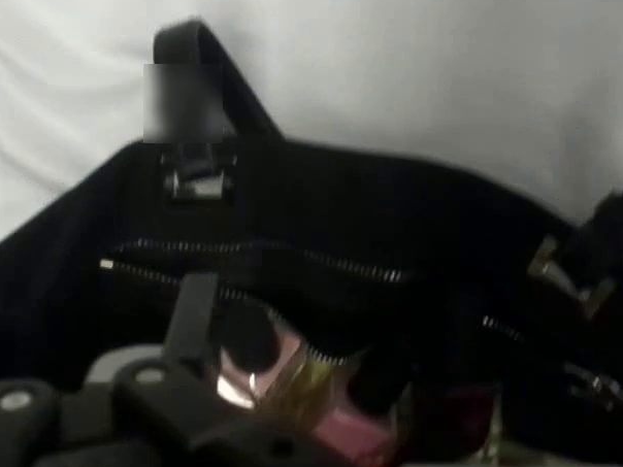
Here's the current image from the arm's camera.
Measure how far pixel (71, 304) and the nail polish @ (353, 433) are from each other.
11.2 cm
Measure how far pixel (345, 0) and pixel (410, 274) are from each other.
11.9 cm
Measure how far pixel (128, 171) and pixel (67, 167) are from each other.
10.9 cm
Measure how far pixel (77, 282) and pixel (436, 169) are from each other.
12.5 cm
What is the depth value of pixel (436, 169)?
24.5 cm
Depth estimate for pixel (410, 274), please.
27.0 cm
